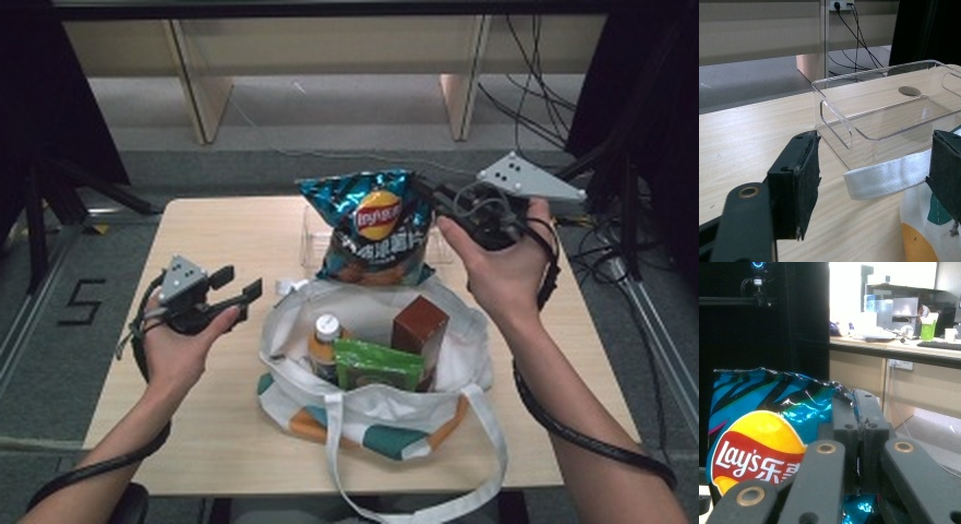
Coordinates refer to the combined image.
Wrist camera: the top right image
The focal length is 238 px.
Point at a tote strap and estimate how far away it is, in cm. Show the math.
Pixel: (887, 177)
Opposite edges: (887, 162), (897, 191)
Span in the image = √((897 − 887)² + (191 − 162)²) = 31 px
True span ≈ 2.2 cm
Depth = focal length × true span / span in the image = 238 × 2.2 / 31 = 16.9 cm
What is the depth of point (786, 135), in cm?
36.1
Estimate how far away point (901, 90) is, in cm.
45.7
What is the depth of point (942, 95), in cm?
50.4
